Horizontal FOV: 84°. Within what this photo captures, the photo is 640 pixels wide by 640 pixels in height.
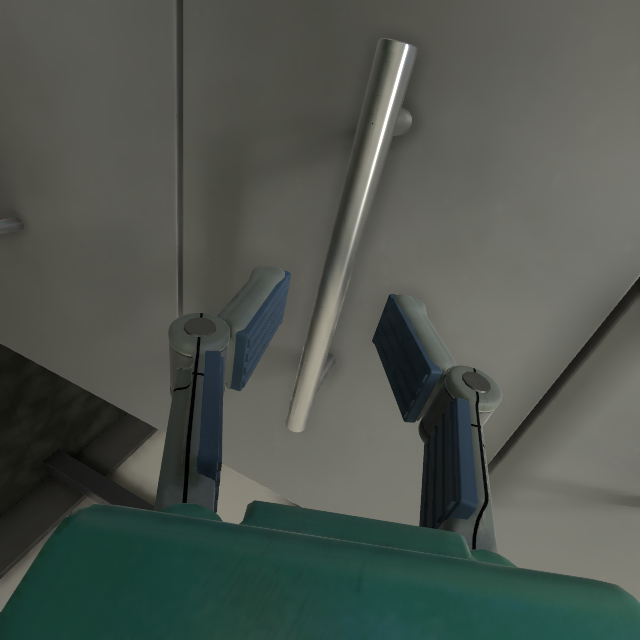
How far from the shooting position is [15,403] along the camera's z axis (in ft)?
1.729

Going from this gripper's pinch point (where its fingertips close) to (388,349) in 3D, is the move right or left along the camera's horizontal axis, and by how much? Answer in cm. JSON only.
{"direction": "right", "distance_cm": 1.9}

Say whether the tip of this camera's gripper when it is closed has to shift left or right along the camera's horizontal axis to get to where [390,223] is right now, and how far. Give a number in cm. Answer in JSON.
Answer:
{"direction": "right", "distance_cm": 2.8}

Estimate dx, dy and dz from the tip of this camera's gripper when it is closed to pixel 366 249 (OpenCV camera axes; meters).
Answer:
(0.018, -0.035, 0.046)

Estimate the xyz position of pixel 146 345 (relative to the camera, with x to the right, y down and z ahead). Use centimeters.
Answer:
(-13.5, 2.0, 27.6)

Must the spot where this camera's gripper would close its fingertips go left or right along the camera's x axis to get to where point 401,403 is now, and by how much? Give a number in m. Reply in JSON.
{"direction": "right", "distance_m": 0.021}

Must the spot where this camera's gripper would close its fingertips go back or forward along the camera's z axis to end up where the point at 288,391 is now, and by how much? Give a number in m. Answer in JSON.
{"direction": "forward", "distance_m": 0.112}

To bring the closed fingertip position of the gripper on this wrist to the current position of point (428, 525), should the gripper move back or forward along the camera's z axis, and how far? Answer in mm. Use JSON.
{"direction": "back", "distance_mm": 51}

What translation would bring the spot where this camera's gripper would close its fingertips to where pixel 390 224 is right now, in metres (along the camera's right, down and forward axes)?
(0.028, -0.045, 0.036)

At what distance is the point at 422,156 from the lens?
5.74 inches

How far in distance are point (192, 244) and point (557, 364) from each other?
0.668ft

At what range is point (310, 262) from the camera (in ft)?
0.617

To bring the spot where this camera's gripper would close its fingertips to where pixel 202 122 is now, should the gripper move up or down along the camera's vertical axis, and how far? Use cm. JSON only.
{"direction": "up", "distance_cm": 9.8}

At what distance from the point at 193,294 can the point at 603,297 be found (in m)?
0.217

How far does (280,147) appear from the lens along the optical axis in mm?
166

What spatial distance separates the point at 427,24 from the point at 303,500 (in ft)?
1.009

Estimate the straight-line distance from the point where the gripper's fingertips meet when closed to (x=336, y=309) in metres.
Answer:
0.020

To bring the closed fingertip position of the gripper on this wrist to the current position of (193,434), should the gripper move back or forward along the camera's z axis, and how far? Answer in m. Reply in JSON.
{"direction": "back", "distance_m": 0.061}

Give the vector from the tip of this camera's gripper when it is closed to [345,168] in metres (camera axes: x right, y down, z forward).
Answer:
(0.007, -0.069, 0.032)

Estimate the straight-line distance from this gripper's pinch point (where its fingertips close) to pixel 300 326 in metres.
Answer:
0.085
